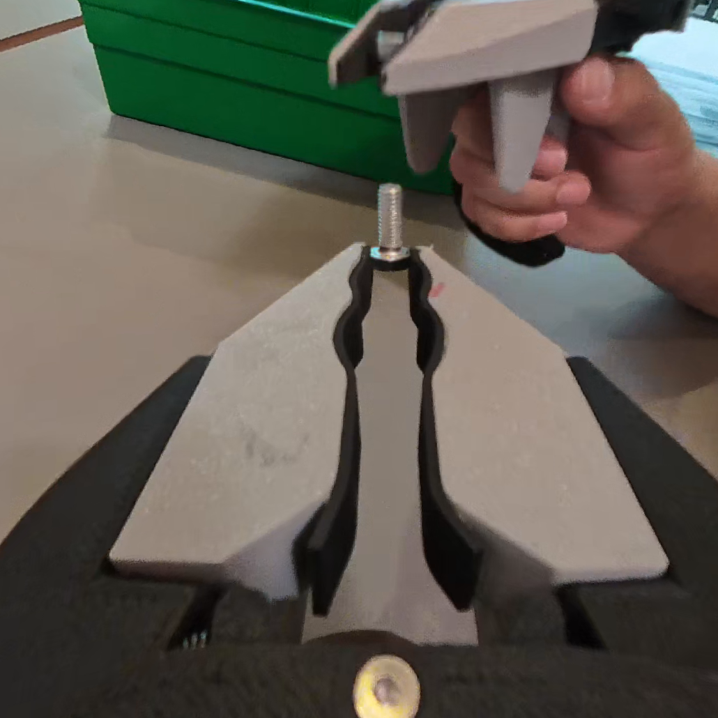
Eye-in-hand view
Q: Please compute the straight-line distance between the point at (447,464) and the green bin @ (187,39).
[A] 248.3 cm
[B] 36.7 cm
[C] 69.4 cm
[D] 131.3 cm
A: [B] 36.7 cm
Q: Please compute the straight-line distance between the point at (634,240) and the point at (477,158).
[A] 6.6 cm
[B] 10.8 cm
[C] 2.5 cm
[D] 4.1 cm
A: [B] 10.8 cm
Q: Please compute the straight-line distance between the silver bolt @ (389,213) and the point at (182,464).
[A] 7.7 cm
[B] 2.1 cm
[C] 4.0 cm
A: [A] 7.7 cm
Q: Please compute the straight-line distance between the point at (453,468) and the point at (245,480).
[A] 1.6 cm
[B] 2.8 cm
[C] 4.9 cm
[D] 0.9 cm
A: [B] 2.8 cm
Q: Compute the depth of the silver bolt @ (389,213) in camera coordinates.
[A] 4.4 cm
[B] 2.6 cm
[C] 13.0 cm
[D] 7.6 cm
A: [C] 13.0 cm
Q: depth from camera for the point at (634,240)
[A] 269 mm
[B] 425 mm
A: [A] 269 mm
